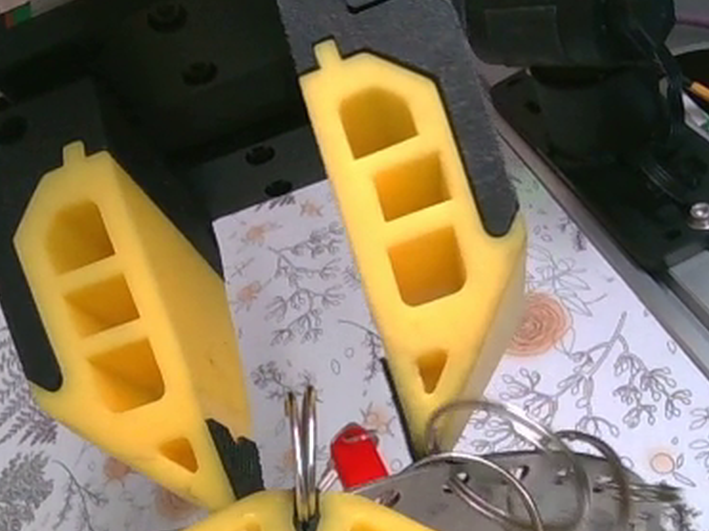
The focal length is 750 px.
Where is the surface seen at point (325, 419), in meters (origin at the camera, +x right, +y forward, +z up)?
(-0.016, 0.399, -0.082)

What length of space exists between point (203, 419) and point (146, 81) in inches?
2.55

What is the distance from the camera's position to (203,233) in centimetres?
16.3

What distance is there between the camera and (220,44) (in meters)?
0.13

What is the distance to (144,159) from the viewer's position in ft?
0.46

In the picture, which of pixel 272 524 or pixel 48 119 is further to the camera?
pixel 48 119

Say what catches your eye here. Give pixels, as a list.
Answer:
- keyring [300, 440]

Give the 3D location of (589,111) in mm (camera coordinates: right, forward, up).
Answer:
(121, 394, 80)

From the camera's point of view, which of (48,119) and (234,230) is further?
(234,230)

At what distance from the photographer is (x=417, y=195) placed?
0.12 m

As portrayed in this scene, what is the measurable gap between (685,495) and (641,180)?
173mm

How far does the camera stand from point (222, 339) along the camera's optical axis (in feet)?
0.47

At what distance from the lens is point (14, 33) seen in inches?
5.02

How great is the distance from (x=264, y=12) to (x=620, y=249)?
1.025 feet

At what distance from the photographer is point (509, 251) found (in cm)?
11.1

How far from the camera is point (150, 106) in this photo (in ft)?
0.47

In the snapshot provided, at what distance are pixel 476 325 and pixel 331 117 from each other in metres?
0.04
